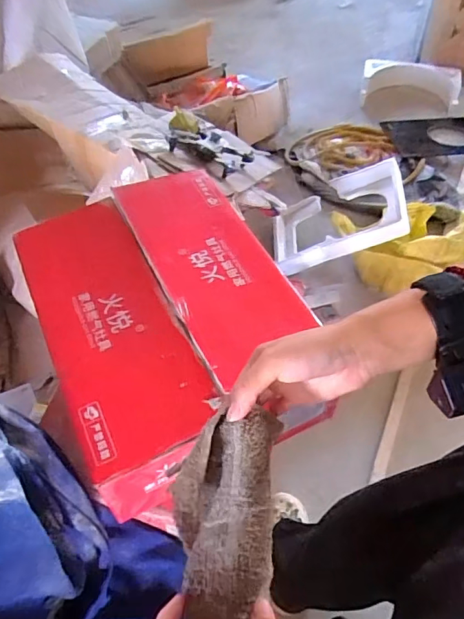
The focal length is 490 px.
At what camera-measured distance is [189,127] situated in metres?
1.365

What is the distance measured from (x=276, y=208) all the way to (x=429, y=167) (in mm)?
988

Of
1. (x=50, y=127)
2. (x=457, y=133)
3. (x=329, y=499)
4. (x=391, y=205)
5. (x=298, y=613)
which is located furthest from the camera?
(x=457, y=133)

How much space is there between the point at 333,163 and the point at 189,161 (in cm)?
88.8

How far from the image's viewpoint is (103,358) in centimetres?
57.3

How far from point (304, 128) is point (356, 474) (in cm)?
160.7

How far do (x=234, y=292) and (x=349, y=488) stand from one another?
0.862m

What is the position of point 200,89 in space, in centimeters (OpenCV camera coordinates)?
(-14.5, -99.4, 219.4)

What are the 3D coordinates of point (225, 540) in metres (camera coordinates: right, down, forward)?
(-0.004, 0.159, 0.333)

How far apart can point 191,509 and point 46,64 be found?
5.208ft

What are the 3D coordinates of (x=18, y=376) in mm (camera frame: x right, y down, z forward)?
(-644, 202, 1463)

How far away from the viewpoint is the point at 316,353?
13.62 inches

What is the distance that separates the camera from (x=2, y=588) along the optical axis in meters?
0.382

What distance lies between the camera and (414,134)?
2.204m

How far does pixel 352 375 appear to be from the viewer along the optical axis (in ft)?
1.151

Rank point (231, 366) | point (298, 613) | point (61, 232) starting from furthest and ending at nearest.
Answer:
point (298, 613)
point (61, 232)
point (231, 366)

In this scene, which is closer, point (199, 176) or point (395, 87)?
point (199, 176)

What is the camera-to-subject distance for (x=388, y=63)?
2.475m

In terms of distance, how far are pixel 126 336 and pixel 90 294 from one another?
0.278 feet

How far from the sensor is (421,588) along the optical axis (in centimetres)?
47.4

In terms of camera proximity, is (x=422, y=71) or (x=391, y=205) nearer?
(x=391, y=205)

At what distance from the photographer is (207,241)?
0.676 metres

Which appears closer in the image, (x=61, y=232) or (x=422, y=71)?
(x=61, y=232)
